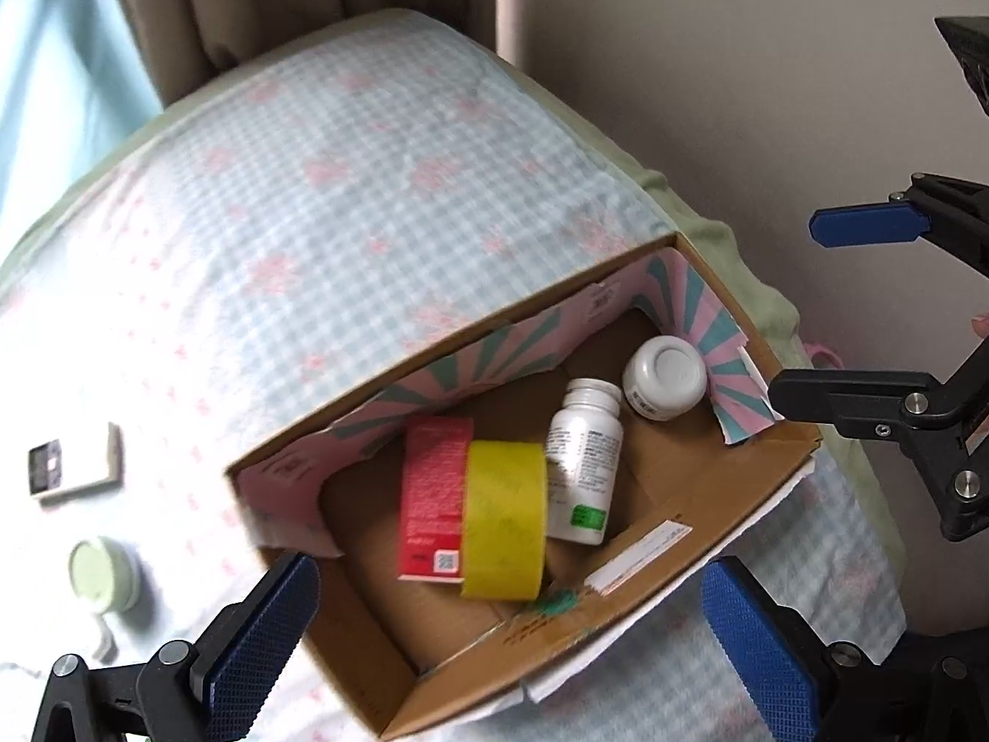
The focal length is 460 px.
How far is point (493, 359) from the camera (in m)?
0.282
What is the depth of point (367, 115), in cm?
38.5
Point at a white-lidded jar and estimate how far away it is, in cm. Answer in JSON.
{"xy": [666, 376], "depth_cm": 29.5}
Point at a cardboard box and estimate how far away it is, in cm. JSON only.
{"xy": [410, 654], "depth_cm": 28.7}
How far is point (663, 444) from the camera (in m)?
0.332
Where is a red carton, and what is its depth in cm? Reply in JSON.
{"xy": [436, 444], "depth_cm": 28.4}
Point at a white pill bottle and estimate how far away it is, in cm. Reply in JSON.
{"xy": [584, 440], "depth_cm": 28.4}
